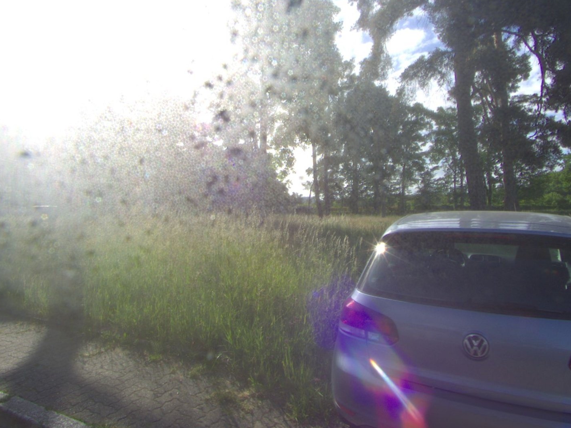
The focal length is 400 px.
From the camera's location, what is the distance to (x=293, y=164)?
72.0 feet

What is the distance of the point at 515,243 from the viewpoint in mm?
2121

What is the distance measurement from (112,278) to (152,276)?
2.53 ft

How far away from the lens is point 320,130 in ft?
68.1

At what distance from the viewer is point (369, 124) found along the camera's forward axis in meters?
8.50

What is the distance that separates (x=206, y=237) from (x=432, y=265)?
394cm

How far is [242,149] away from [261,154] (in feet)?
3.76

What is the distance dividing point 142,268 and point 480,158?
993 centimetres

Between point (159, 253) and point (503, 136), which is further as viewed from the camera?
point (503, 136)

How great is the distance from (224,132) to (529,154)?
51.1 ft

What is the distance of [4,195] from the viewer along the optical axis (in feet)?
173

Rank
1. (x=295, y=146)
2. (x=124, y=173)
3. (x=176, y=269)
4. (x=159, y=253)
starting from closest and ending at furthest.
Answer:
(x=176, y=269) < (x=159, y=253) < (x=295, y=146) < (x=124, y=173)

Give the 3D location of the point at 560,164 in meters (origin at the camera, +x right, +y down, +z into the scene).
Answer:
(4.64, -0.80, 6.90)

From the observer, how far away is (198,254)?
5803mm

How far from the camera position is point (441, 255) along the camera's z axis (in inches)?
93.5

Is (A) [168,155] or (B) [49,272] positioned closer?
(B) [49,272]

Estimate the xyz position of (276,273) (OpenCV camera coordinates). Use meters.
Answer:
(-0.11, 0.67, 4.68)

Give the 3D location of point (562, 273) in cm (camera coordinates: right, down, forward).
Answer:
(145, 30, 214)

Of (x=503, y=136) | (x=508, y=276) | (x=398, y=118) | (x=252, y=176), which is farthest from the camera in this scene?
(x=252, y=176)

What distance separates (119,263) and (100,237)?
1.57ft

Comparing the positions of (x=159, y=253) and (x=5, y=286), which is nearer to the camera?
(x=159, y=253)

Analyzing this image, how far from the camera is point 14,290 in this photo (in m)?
5.75

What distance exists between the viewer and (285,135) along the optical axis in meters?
20.1
